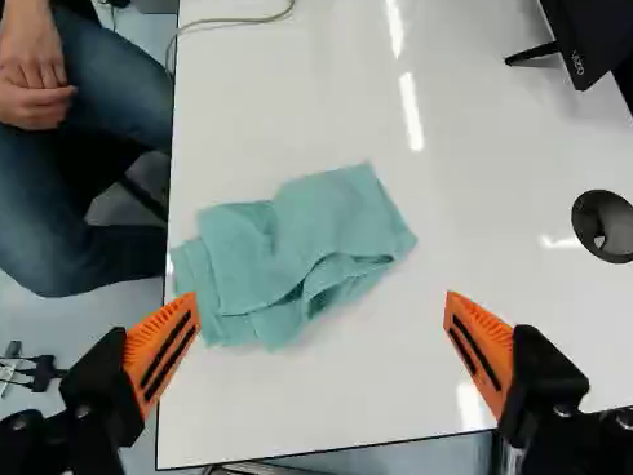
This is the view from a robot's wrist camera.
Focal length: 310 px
depth reading for the tabletop seen at (473,207): 355 millimeters
the towel seen at (302,248) z distance from camera: 295 millimeters
the spot at pixel (182,391) depth value: 291 millimeters
the spot at pixel (620,248) observed depth: 346 millimeters
